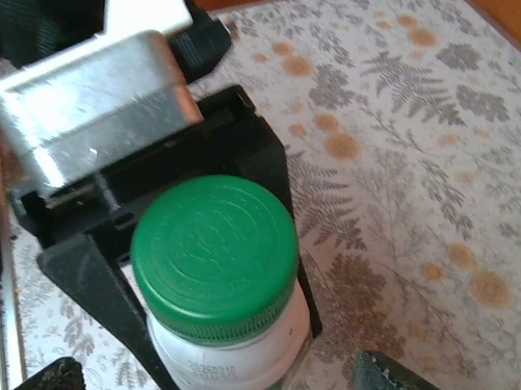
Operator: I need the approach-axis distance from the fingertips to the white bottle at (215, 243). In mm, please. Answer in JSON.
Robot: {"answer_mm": 8}
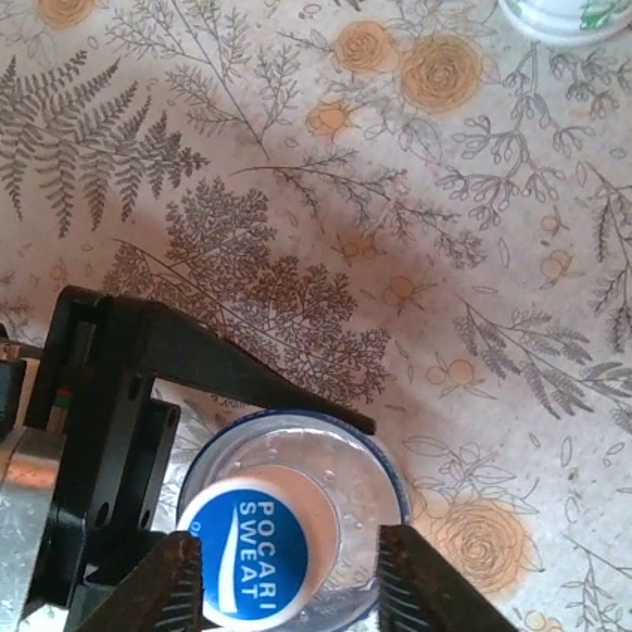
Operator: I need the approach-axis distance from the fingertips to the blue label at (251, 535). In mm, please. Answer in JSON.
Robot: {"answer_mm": 11}
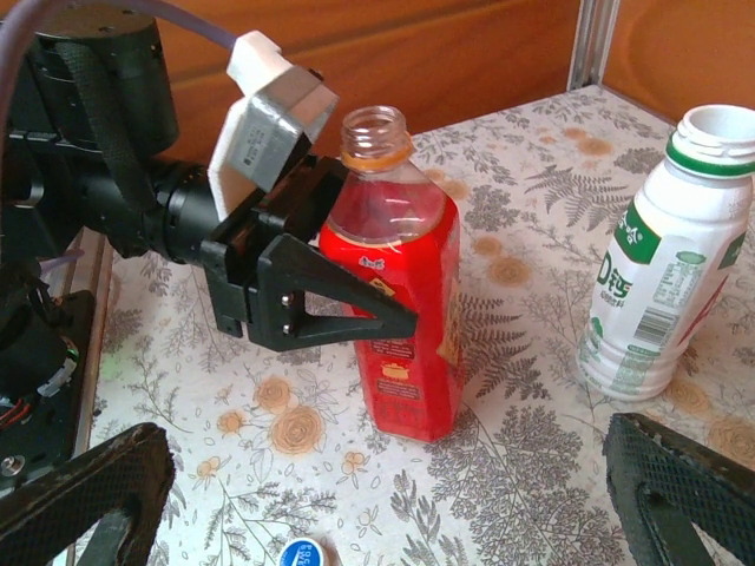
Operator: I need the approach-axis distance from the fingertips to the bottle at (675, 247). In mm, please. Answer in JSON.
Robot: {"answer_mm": 146}
